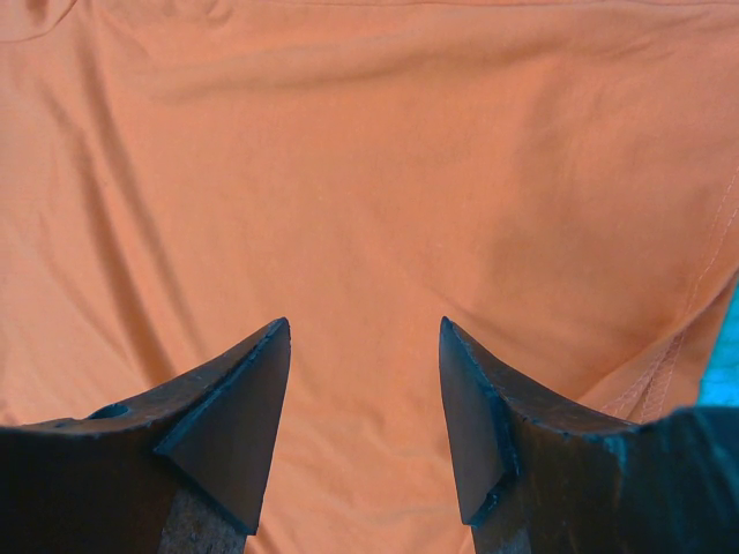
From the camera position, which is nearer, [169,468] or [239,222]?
[169,468]

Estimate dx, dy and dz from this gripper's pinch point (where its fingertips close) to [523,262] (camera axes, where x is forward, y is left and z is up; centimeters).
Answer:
(6.3, -7.3, 2.4)

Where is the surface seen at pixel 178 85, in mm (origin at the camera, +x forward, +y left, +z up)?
(279, 124, 117)

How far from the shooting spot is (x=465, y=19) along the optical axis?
20.5 centimetres

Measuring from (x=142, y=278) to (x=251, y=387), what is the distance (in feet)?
0.84

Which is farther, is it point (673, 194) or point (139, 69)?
point (139, 69)

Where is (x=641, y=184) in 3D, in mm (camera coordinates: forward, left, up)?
(188, -110, 38)

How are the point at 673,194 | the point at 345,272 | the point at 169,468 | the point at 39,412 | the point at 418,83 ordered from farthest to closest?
1. the point at 39,412
2. the point at 345,272
3. the point at 418,83
4. the point at 673,194
5. the point at 169,468

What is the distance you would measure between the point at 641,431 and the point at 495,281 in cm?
18.3

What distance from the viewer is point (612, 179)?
19.2cm

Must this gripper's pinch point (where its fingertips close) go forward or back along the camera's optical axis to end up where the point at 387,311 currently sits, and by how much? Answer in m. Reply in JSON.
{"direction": "forward", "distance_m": 0.095}

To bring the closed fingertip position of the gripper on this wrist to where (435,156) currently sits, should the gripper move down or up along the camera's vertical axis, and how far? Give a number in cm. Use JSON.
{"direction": "up", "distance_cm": 7.6}

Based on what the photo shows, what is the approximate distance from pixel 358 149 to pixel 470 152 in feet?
0.19

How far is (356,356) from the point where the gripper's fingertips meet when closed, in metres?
0.11

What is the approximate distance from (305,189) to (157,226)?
0.396ft

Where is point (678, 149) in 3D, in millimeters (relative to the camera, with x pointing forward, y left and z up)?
(181, -120, 50)

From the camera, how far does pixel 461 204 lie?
0.22 m

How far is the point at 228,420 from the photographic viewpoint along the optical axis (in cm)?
8.9

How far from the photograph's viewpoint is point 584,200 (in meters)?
0.20

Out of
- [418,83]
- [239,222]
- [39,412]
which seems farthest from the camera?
[39,412]

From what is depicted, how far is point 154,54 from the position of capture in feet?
0.93

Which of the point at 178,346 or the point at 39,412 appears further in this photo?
the point at 39,412

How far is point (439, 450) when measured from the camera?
245mm

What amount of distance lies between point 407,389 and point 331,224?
0.325 ft

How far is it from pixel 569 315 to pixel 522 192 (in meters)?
0.06

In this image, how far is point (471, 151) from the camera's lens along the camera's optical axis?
8.41 inches

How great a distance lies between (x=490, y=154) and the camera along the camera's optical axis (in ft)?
0.69
